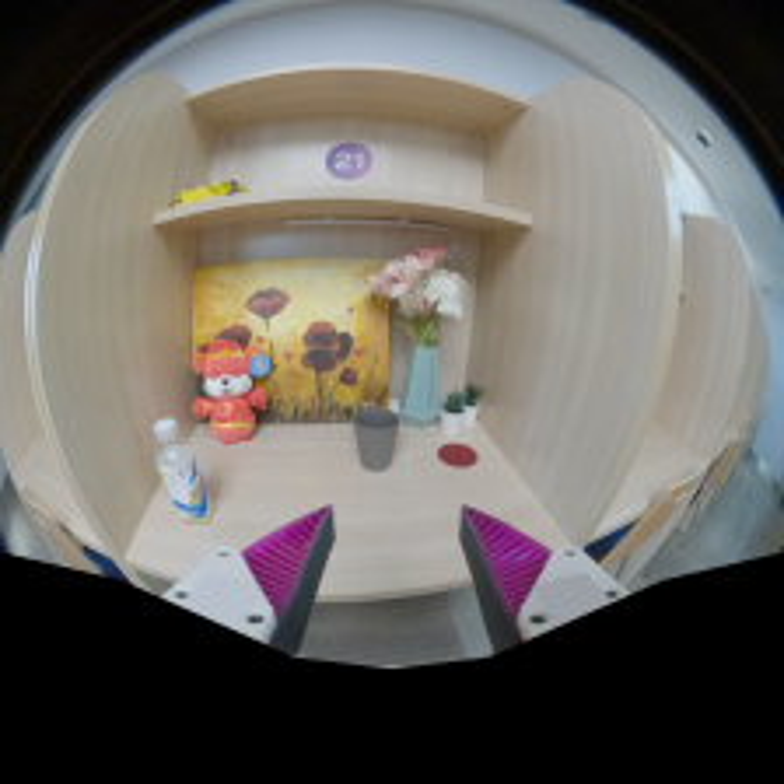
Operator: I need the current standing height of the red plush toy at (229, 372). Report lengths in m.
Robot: 0.209 m.
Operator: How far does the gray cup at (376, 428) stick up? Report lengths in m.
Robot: 0.105 m.
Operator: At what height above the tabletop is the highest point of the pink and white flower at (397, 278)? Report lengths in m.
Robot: 0.393 m.
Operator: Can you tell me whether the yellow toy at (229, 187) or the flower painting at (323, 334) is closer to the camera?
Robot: The yellow toy.
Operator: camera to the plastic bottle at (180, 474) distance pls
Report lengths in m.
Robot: 0.356 m.
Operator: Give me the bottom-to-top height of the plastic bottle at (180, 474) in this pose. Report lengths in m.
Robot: 0.178 m.
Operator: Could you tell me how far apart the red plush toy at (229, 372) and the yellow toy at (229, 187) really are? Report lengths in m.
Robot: 0.389 m.
